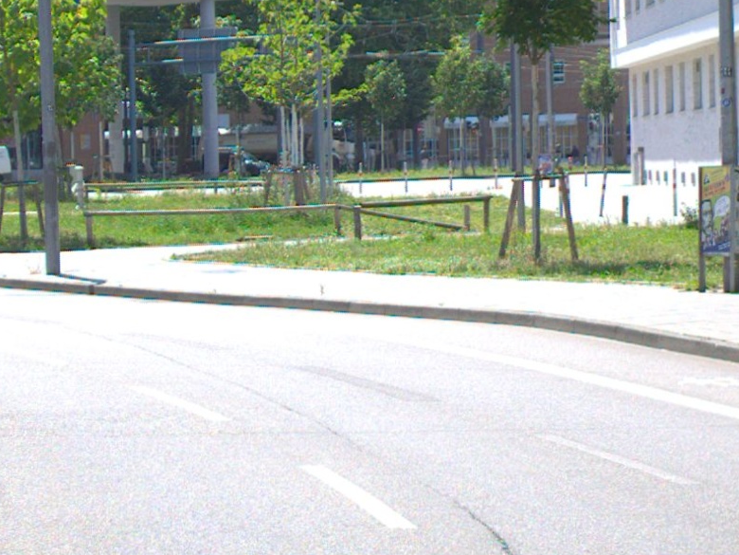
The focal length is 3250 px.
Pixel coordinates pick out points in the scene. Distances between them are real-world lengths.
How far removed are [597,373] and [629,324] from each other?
4.32 m

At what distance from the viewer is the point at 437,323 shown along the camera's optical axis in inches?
1243

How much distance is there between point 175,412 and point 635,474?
464cm

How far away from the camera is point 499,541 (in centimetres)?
1365

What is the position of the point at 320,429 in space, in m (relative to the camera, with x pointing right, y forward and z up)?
(-0.29, 19.42, -0.90)

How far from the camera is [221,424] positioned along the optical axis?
774 inches

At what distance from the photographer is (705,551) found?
1320cm

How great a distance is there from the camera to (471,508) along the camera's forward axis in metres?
15.0

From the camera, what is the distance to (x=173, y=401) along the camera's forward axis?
21319 mm

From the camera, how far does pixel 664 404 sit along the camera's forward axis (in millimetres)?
21612

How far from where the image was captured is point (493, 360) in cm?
2596

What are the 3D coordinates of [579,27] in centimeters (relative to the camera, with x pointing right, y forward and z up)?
(258, 3995, 306)

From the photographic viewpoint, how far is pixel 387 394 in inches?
884

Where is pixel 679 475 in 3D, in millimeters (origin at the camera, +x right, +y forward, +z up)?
(1581, 16623, -1005)
